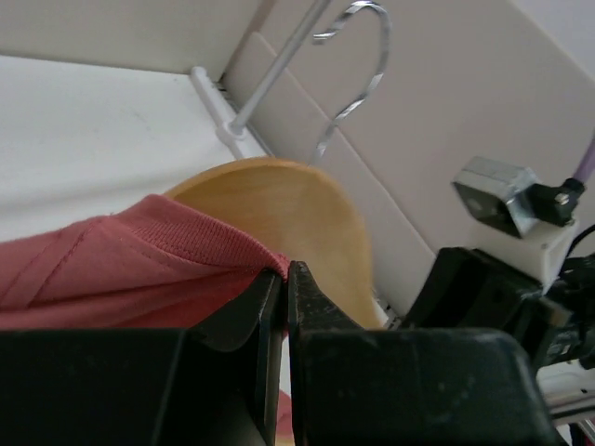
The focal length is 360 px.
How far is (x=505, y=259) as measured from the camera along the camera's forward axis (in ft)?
0.723

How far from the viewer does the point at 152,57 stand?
70.5cm

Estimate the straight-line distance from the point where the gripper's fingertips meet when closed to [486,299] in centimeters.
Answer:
12.9

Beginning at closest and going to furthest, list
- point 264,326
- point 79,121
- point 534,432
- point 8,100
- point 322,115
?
point 534,432
point 264,326
point 8,100
point 79,121
point 322,115

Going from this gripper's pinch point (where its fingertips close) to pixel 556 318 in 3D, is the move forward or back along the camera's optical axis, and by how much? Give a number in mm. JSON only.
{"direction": "forward", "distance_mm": 42}

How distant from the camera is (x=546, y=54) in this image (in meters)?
0.578

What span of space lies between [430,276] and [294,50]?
52.7 centimetres

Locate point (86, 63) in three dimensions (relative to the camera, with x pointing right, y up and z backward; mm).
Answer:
(-369, 285, -622)

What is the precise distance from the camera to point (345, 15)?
0.707 metres

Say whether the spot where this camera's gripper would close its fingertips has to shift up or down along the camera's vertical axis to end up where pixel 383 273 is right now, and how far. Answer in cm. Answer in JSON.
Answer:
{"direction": "down", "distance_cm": 8.8}

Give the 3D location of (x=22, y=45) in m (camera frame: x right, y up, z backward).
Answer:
(-0.410, 0.271, -0.533)

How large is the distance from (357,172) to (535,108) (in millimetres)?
344

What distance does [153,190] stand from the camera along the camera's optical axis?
0.564 meters

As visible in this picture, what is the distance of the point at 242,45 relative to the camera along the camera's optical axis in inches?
33.47

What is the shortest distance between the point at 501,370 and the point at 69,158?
0.586 m

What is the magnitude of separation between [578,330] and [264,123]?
77.4 centimetres

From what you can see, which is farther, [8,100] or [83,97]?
[83,97]

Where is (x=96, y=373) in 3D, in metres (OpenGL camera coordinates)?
(-0.018, -0.013, -0.031)

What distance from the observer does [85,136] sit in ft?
1.760

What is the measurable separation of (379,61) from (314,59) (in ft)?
0.482

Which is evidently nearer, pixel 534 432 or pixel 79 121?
pixel 534 432

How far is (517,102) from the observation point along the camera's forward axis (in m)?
0.616

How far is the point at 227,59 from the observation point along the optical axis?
0.860 m

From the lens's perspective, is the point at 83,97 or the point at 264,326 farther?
the point at 83,97

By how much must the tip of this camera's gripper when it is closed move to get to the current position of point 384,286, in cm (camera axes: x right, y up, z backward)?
(20.1, -11.9, -69.4)

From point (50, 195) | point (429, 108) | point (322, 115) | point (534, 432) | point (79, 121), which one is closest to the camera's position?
point (534, 432)

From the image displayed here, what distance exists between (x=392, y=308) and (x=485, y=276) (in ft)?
2.137
